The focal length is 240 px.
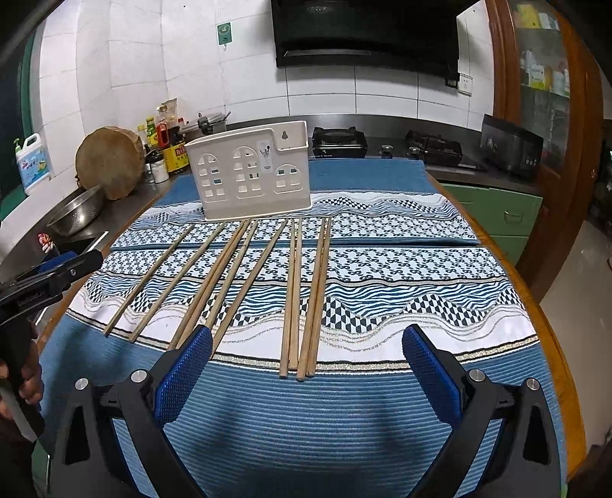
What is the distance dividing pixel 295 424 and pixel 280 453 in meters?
0.03

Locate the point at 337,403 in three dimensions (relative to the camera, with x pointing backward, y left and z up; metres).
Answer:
(-0.159, -0.025, -0.111)

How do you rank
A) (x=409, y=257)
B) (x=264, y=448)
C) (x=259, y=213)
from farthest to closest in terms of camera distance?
(x=259, y=213) > (x=409, y=257) > (x=264, y=448)

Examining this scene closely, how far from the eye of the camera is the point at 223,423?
0.481ft

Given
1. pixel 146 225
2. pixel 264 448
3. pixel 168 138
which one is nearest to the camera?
pixel 264 448

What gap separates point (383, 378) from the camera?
17.0 centimetres

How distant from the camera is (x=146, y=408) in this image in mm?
47

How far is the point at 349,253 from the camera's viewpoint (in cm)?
29.7

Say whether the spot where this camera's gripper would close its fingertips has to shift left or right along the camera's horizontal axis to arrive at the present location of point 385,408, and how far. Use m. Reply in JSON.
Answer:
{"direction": "right", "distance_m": 0.061}

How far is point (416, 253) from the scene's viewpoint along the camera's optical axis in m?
0.28

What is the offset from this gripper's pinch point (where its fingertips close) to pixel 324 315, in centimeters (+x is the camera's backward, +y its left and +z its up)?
(-9.6, -1.7, -1.6)

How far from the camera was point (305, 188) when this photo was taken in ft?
1.21

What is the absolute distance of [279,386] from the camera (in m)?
0.17

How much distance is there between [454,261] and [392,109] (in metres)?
1.04

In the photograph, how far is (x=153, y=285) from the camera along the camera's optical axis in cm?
27.2

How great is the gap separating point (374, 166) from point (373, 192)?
12.0 centimetres

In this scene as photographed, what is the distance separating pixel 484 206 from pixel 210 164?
0.89 m

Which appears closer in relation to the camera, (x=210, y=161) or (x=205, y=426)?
(x=205, y=426)

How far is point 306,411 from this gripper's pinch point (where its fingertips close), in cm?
8.3

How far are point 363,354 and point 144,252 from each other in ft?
1.23

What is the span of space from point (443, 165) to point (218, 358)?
2.807 ft

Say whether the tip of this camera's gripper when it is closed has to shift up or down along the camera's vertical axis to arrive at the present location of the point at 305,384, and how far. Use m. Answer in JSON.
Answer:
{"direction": "down", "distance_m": 0.064}

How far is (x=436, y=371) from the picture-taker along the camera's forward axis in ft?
0.23

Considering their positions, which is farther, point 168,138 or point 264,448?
point 168,138

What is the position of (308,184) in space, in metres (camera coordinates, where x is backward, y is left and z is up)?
(-0.366, -0.005, 0.123)

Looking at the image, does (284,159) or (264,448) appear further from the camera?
(284,159)

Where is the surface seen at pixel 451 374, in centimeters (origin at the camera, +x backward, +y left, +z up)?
(-6.5, -5.2, -4.0)
